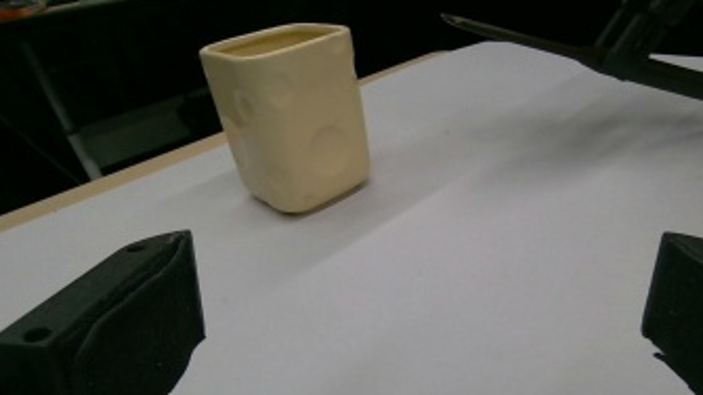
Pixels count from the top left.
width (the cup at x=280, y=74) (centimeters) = 9.6
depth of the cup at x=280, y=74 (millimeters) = 268
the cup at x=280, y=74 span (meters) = 0.134
